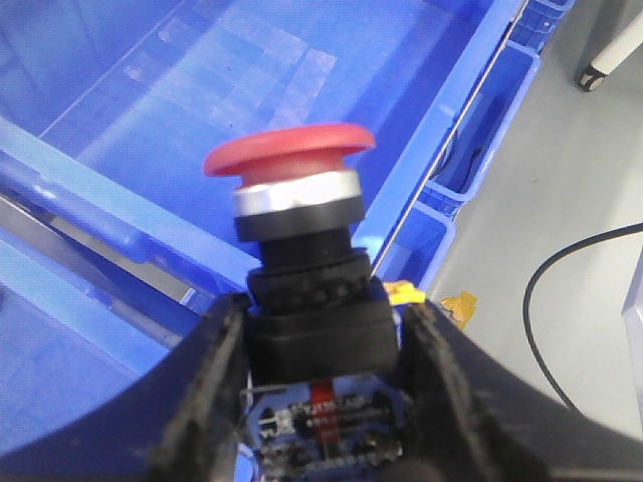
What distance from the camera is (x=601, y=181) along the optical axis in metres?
1.454

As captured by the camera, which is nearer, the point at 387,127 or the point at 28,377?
the point at 28,377

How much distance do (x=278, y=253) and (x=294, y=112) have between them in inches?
15.96

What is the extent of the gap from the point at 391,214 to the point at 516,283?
1.138 meters

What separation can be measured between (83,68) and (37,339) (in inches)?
9.95

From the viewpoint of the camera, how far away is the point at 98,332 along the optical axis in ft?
0.774

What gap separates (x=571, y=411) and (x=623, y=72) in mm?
1910

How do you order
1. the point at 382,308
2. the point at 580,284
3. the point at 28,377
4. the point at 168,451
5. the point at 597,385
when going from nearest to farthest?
the point at 168,451 → the point at 382,308 → the point at 28,377 → the point at 597,385 → the point at 580,284

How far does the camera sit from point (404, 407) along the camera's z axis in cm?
11.2

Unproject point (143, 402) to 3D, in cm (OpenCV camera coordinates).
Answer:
(-2.7, 2.8, 7.6)

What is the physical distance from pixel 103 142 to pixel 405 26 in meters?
0.347

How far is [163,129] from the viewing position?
0.477 m

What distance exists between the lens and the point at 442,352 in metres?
0.094

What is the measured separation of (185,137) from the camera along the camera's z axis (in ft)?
1.562

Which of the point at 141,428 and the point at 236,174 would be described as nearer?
the point at 141,428

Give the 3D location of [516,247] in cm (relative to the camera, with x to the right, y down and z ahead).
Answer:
(52.8, 7.4, 135.1)

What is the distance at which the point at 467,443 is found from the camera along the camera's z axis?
8.1cm

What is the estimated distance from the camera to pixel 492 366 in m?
0.089

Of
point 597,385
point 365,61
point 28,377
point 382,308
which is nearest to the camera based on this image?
point 382,308

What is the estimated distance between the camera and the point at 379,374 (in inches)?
4.32

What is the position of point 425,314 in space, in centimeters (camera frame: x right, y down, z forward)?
(2.3, 2.1, 11.0)

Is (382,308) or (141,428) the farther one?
(382,308)

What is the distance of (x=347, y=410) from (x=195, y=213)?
0.354 m
